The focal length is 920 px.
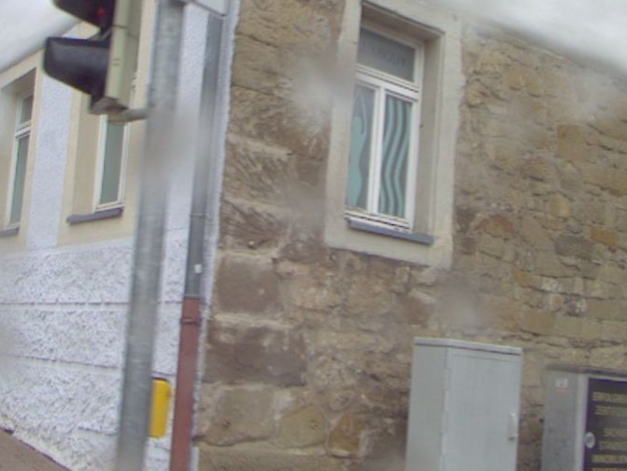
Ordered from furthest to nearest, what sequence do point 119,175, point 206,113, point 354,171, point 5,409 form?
point 5,409 → point 119,175 → point 354,171 → point 206,113

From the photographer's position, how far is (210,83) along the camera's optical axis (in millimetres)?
5673

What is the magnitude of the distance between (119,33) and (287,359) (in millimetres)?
2912

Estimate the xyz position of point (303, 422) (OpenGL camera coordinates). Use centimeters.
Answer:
(-8, -116, -592)

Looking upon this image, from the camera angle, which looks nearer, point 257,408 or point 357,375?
point 257,408

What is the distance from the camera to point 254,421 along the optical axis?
5681mm

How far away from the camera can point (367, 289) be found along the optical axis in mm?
6336

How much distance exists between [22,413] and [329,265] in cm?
328

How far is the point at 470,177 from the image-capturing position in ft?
23.1

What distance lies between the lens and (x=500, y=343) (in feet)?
23.7

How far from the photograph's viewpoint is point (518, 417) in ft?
20.5

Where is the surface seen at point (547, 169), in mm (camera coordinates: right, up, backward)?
(1870, 505, -7675)

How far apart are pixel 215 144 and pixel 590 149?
12.5 feet

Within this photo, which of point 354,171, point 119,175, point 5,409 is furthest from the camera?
point 5,409

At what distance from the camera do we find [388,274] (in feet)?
21.2

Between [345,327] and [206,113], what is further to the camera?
[345,327]

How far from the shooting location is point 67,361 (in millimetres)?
7082

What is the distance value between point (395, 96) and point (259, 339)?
7.17 ft

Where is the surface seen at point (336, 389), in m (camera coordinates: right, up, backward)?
(0.15, -0.99, -6.16)

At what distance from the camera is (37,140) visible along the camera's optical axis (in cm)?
817

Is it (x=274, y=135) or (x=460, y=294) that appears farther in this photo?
(x=460, y=294)

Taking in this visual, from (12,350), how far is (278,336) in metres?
3.31

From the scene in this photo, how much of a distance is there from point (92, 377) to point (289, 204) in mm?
2026
